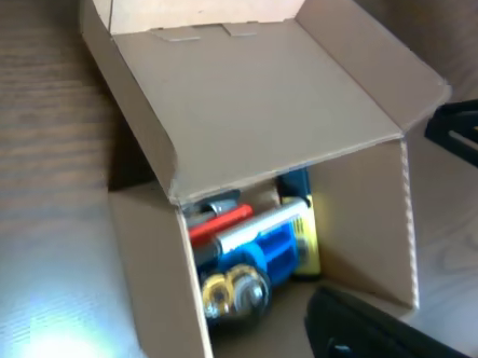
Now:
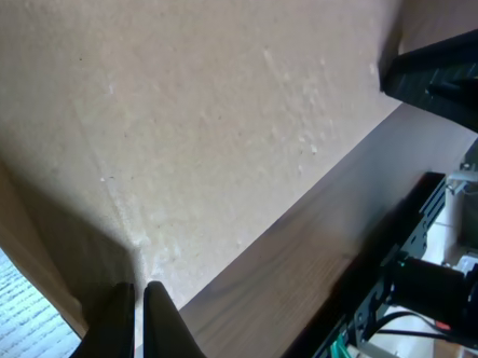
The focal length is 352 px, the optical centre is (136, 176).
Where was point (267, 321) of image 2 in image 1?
out of view
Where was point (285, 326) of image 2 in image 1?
out of view
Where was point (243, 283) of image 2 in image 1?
out of view
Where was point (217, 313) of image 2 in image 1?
out of view
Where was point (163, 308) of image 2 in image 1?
on the gripper
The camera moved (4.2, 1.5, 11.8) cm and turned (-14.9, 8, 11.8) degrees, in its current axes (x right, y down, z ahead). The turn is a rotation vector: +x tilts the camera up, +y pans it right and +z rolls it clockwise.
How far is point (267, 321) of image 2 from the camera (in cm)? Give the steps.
In image 1: out of view, so can't triangulate
Depth by eye ≈ 33.5 cm
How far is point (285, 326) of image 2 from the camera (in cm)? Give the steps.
In image 1: out of view, so can't triangulate
Depth by eye ≈ 35.7 cm
